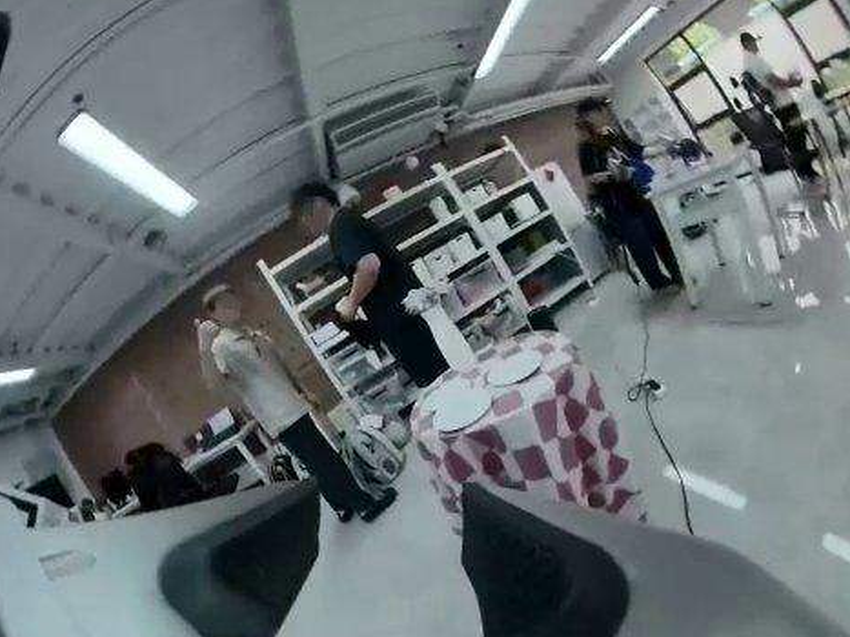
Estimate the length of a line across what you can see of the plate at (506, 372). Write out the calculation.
Actual span ~ 15.4 cm
Opposite edges: (486, 378), (543, 359)
Span in the image = sqrt((543 - 486)**2 + (378 - 359)**2) = 60 px
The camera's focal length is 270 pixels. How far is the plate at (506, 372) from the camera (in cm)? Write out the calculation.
Depth = focal length * actual span / span in the image = 270 * 15.4 / 60 = 69.3 cm
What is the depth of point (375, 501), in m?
1.488
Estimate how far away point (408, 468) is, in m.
1.769
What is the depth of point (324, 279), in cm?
250.3
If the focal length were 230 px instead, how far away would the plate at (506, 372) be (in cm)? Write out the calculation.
Depth = focal length * actual span / span in the image = 230 * 15.4 / 60 = 59.0 cm
